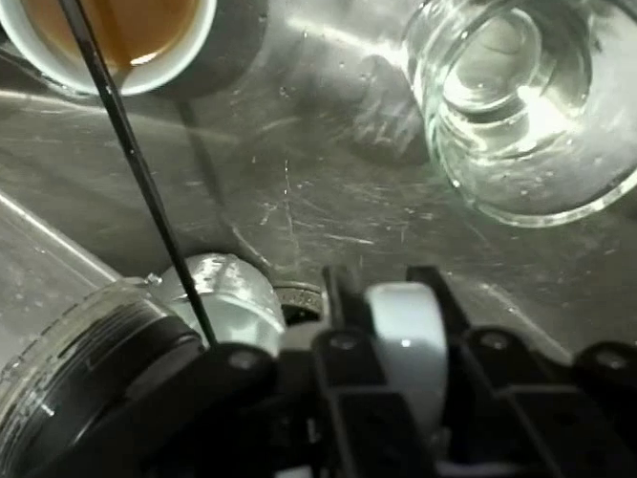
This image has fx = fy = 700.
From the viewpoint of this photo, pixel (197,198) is 388mm away.
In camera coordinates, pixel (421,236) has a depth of 408mm.
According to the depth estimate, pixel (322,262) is 410mm from the camera.
